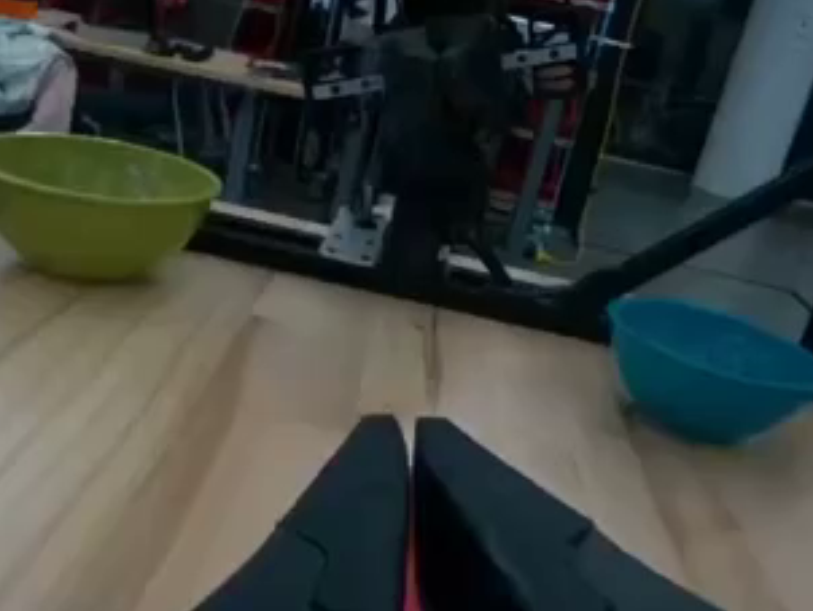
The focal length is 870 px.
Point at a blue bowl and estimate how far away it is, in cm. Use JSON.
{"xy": [720, 380], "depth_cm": 57.4}
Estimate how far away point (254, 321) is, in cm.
66.4
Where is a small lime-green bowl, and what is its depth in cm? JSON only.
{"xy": [98, 200], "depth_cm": 60.3}
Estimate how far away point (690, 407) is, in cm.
59.6
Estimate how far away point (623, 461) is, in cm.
56.0
